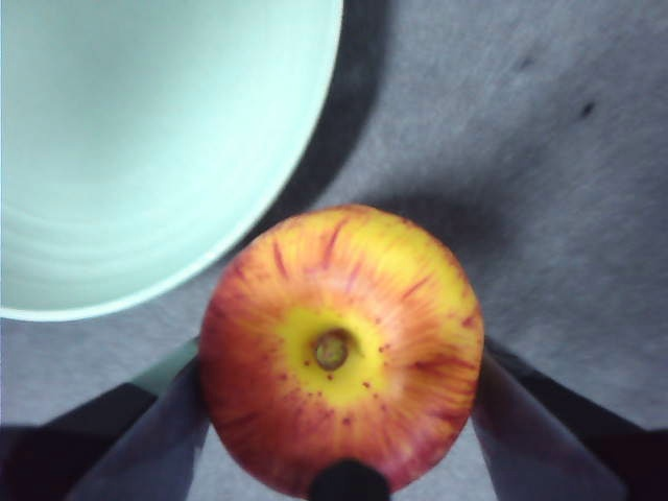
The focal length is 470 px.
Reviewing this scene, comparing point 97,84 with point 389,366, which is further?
point 97,84

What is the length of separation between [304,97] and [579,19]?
0.093 metres

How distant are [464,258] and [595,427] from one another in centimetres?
7.7

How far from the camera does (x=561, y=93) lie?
15.5cm

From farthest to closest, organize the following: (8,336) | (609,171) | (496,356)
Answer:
(8,336) → (609,171) → (496,356)

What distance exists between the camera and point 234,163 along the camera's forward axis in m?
0.163

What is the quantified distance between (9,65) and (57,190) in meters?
0.051

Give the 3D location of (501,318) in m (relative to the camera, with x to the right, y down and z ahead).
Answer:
(0.054, 0.024, 0.162)

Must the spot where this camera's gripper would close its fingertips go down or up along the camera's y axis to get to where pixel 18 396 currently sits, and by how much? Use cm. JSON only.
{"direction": "down", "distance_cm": 3.3}

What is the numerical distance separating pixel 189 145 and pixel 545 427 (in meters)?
0.142

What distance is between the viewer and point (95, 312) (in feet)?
0.504

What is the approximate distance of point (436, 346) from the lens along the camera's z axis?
3.87 inches

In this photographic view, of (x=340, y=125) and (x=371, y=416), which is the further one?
(x=340, y=125)

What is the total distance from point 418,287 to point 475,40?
101mm

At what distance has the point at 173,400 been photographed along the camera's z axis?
102 millimetres

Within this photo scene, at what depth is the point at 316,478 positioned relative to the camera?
0.070 metres

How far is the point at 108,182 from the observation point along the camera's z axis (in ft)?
0.574

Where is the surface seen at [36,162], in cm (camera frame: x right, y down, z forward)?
(-11.6, -3.3, 17.8)

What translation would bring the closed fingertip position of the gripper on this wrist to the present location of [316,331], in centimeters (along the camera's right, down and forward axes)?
(-0.6, -0.8, -3.1)

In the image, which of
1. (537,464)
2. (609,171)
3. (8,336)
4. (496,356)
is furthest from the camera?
(8,336)

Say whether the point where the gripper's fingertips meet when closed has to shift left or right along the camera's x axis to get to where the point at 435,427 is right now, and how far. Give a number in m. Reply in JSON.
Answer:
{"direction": "right", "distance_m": 0.020}

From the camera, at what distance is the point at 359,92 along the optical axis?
0.163 metres

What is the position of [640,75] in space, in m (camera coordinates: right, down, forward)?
(0.096, -0.056, 0.151)

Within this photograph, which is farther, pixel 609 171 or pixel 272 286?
pixel 609 171

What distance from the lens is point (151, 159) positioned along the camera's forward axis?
0.172 m

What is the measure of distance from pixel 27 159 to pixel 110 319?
0.224 feet

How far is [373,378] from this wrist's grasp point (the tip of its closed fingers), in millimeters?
34
